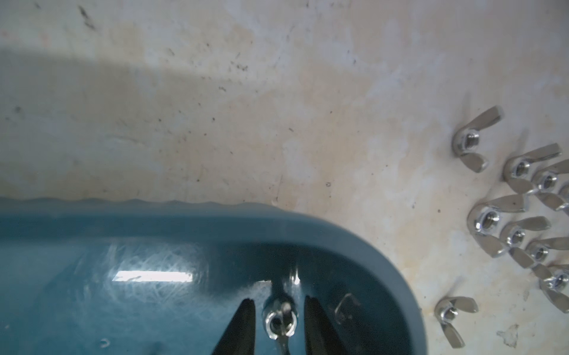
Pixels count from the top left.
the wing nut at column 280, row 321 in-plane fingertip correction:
Left 1 centimeter, then down 2 centimeters
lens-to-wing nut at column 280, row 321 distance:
11 centimeters
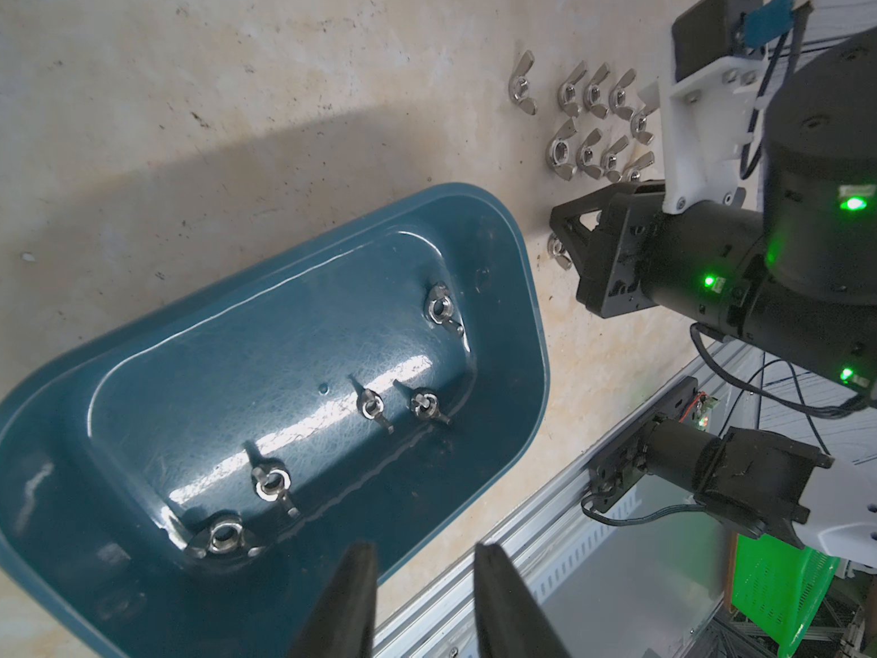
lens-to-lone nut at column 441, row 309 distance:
26 centimeters
